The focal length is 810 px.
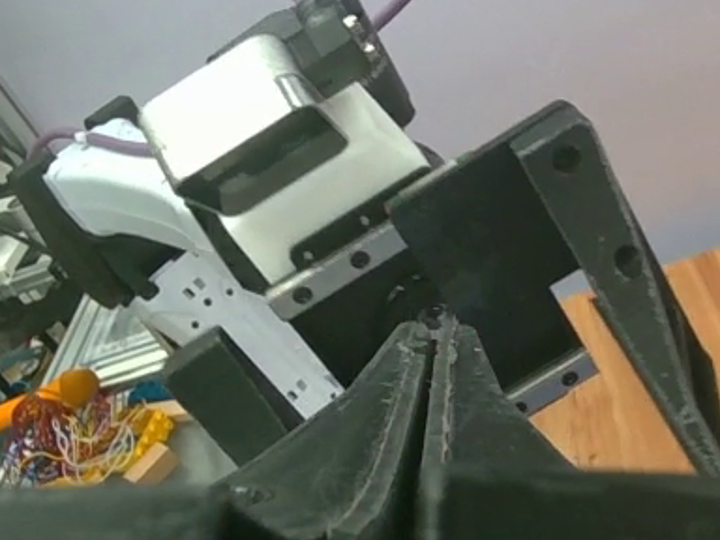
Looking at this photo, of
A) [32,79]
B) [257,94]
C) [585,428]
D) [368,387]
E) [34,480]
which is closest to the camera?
[368,387]

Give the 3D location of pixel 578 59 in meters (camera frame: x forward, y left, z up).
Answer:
(0.749, -0.211, 0.203)

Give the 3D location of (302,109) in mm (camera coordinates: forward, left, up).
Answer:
(200, 13, 39)

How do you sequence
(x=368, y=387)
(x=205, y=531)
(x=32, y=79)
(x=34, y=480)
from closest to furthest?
(x=205, y=531) → (x=368, y=387) → (x=32, y=79) → (x=34, y=480)

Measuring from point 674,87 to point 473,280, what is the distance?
621 mm

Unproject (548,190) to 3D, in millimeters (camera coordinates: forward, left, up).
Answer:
(209, -50, 21)

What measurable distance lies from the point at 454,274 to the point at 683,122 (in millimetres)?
643

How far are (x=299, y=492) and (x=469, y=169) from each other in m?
0.158

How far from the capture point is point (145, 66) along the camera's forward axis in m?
0.776

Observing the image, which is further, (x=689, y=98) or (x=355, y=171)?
(x=689, y=98)

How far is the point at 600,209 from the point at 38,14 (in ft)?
2.227

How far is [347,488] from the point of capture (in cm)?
7.6

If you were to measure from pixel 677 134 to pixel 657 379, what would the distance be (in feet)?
2.173

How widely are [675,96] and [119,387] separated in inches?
30.53

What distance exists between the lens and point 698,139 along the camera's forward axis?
2.603 ft

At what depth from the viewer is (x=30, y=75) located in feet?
2.588

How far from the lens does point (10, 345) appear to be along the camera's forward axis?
166.0 cm

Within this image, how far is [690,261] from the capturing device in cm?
83.0

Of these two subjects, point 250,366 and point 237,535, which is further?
point 250,366

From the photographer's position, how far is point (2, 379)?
1770 millimetres

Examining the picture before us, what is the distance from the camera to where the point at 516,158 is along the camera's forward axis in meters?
0.220

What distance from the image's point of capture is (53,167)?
0.510m

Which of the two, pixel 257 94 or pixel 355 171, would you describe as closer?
pixel 257 94
